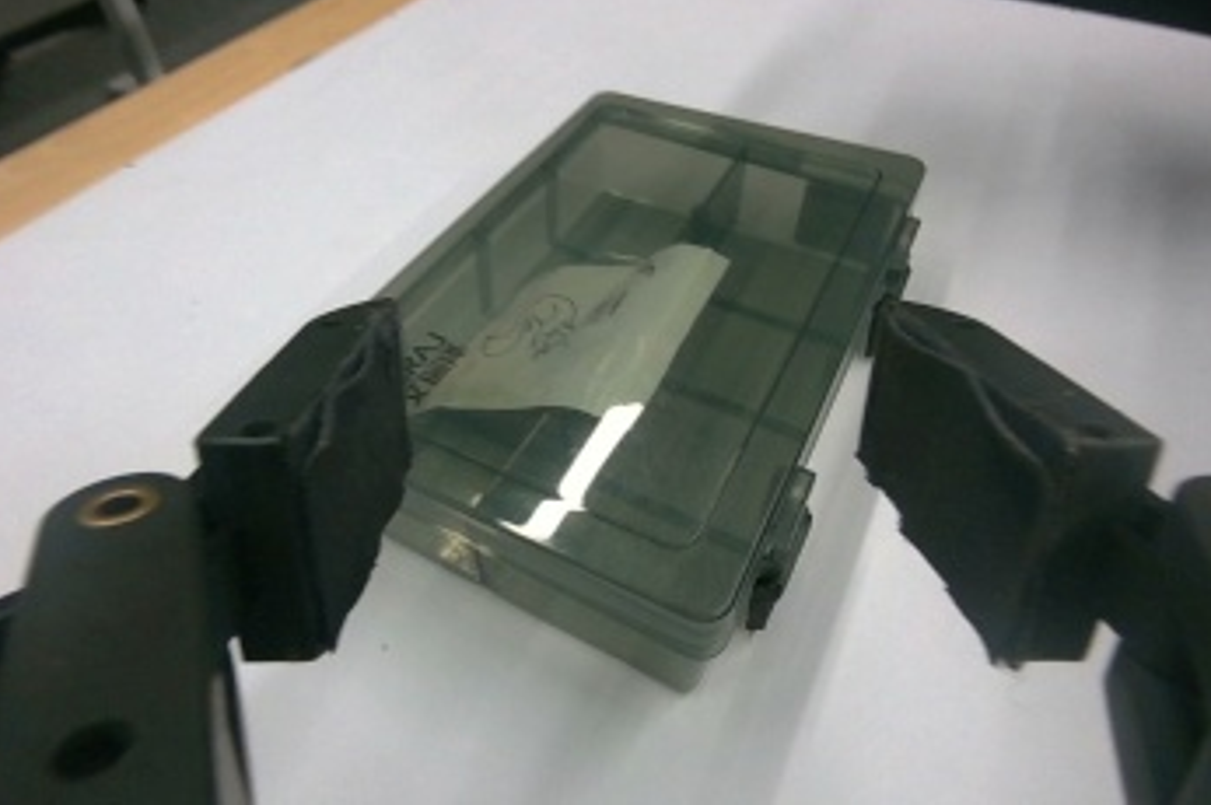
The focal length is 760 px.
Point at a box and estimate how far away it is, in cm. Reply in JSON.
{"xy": [638, 302], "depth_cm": 23.0}
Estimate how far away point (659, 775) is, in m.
0.184
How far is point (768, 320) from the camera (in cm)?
28.8
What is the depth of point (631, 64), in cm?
43.3
